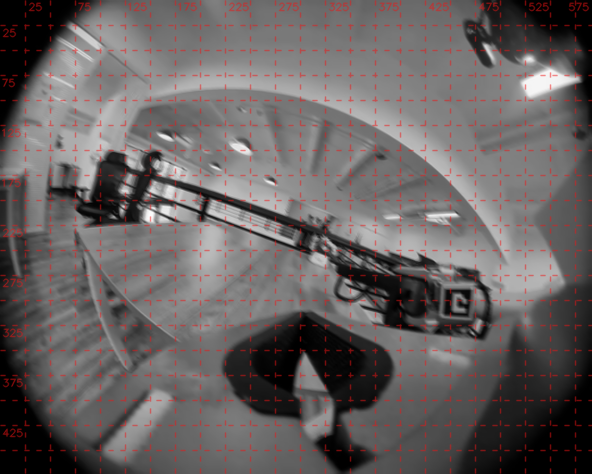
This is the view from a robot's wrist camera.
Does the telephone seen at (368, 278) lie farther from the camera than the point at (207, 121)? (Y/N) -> N.
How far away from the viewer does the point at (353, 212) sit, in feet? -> Around 18ft.
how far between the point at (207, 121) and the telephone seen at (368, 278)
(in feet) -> Around 18ft.
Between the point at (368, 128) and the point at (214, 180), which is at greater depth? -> The point at (214, 180).
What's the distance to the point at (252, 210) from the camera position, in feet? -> Around 4ft.
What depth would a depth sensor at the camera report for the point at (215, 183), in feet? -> Around 17ft.
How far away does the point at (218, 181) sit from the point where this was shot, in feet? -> Around 17ft.
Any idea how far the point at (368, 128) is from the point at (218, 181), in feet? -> Around 19ft.
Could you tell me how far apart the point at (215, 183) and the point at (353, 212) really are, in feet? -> Around 20ft.
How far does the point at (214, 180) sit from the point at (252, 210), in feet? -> Around 19ft.
